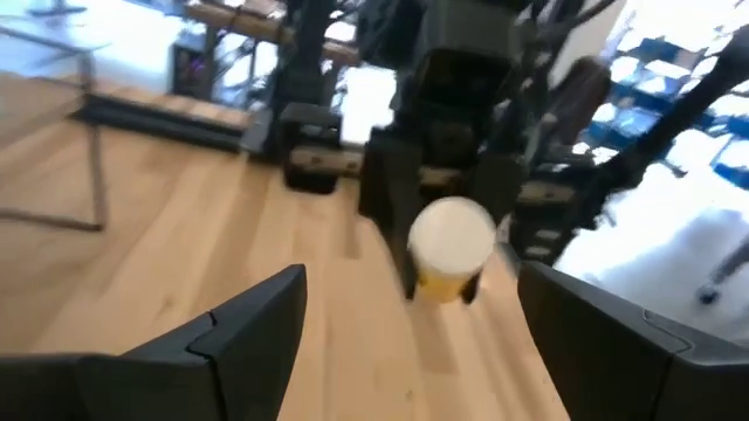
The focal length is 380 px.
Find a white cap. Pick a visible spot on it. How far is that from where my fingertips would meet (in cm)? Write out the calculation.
Where the fingertips would meet: at (413, 280), depth ≈ 11.0 cm
White cap: at (453, 229), depth ≈ 12.1 cm
Forward = object depth - fingertip depth = 12.1 - 11.0 = 1.1 cm
Right of the fingertips ≈ 1.4 cm
Down from the fingertips ≈ -1.4 cm
Total distance = √(forward² + right² + down²) = √(1.1² + 1.4² + (-1.4)²) = 2.3 cm
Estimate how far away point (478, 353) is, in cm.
40.1
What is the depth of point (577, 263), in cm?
245.7
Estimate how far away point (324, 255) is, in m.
0.461
